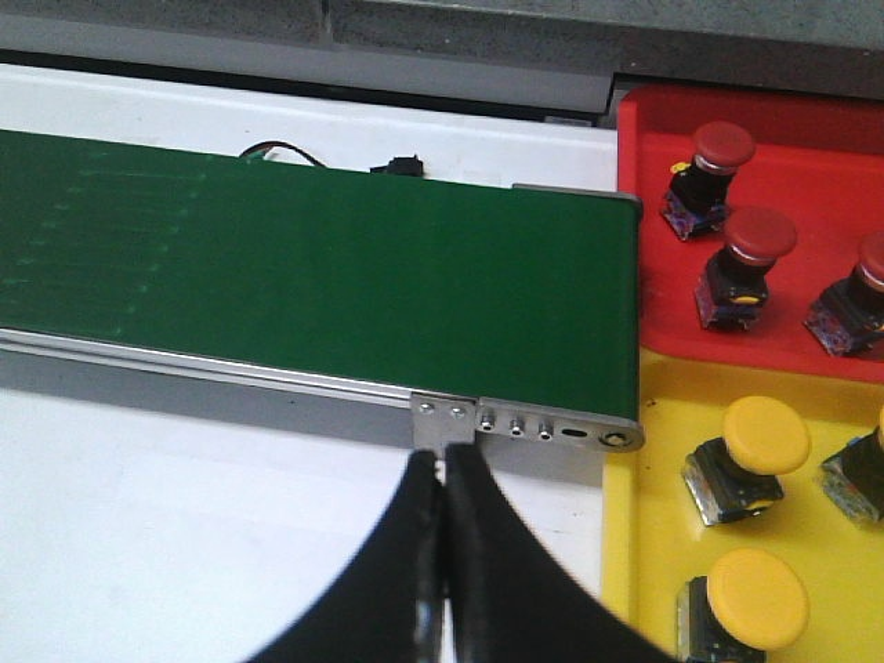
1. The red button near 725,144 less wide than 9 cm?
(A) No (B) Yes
(B)
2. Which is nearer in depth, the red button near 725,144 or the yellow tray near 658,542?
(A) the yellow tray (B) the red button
(A)
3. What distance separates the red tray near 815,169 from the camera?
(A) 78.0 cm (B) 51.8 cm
(B)
